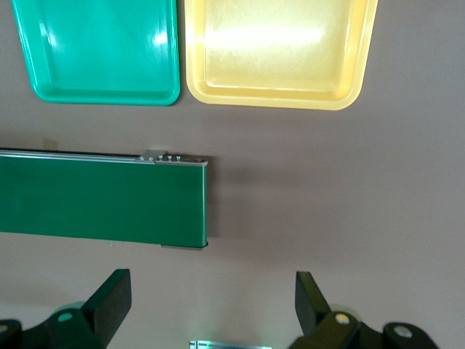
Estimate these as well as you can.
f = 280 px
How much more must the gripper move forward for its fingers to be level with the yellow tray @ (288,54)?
11.6 inches forward.

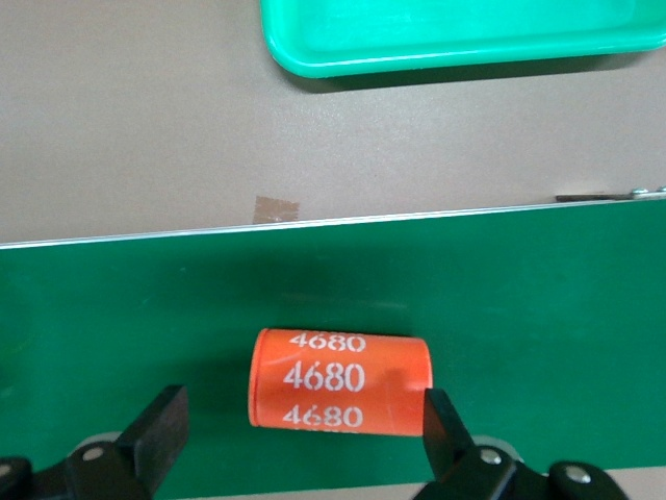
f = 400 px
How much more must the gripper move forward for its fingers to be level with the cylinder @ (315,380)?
0.5 inches forward.

